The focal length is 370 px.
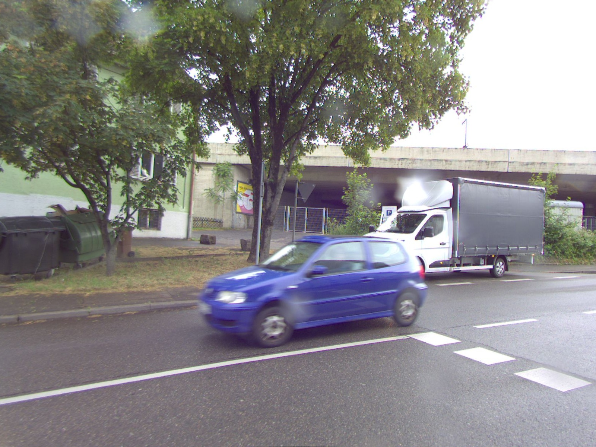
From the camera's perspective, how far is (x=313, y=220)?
47.6 m

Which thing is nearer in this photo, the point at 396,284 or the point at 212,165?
the point at 396,284

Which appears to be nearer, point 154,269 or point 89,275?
point 89,275

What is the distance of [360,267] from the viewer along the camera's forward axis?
18.5ft

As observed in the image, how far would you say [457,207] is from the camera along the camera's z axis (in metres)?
11.7

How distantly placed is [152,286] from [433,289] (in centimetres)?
621

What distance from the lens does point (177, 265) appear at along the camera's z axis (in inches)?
426

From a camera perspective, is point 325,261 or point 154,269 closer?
point 325,261

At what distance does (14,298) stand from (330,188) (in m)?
35.7

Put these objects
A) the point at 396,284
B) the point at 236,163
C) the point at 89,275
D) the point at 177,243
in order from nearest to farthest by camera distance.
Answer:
1. the point at 396,284
2. the point at 89,275
3. the point at 177,243
4. the point at 236,163

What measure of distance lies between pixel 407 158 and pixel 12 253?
27396 mm

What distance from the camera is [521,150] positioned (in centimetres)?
2874

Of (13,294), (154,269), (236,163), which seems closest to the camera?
(13,294)

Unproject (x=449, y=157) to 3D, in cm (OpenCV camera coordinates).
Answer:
(1227, -510, 2954)

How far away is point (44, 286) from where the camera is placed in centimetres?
792

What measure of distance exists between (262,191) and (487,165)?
77.2 ft

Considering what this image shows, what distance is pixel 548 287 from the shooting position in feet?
32.0

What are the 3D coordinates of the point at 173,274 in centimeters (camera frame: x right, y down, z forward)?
(-327, 129, 966)

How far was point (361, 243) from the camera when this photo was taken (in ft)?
20.0

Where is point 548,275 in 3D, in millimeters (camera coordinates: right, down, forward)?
(8867, 1754, 12857)

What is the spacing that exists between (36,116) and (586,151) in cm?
3464

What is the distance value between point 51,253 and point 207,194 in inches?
961

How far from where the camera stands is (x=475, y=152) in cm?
2930
